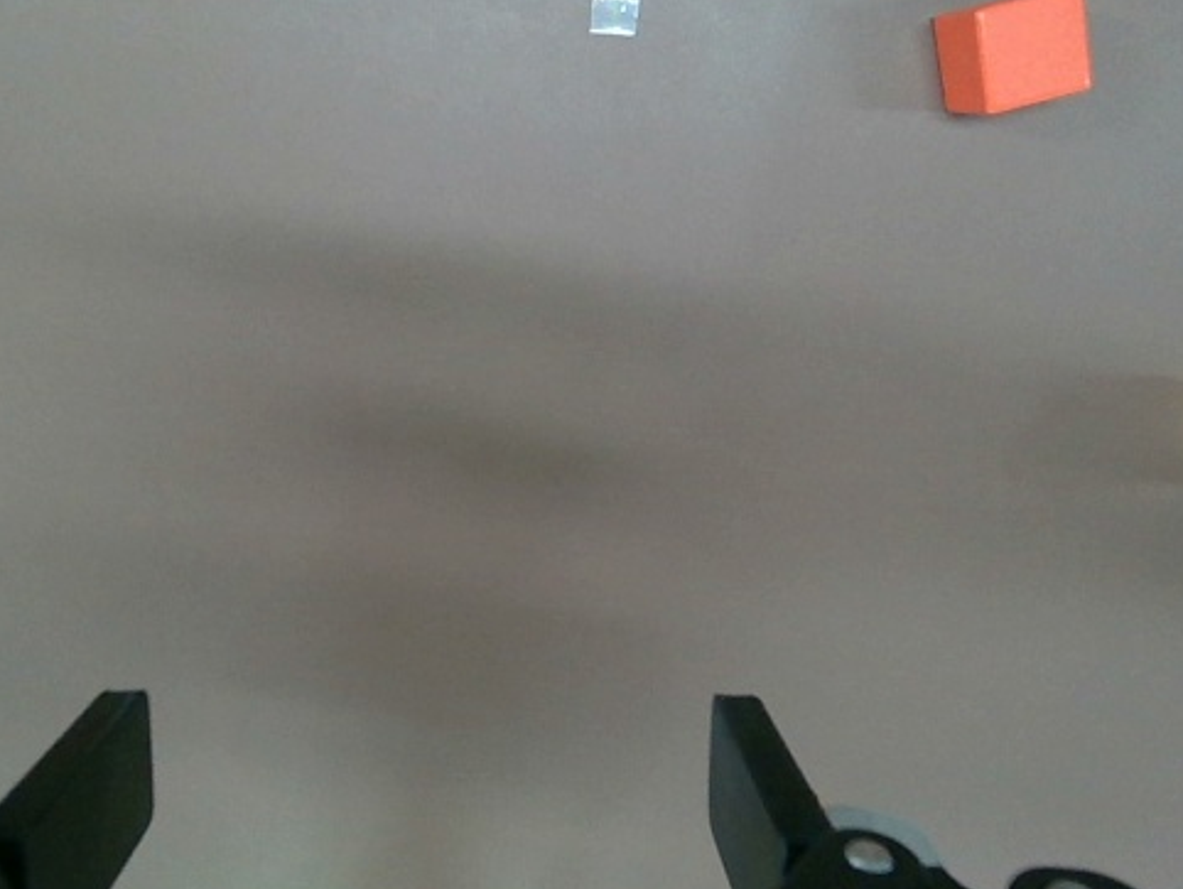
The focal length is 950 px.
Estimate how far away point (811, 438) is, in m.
0.550
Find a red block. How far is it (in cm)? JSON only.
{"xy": [1012, 52], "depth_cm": 44.7}
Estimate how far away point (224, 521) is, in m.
0.576
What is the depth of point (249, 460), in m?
0.564
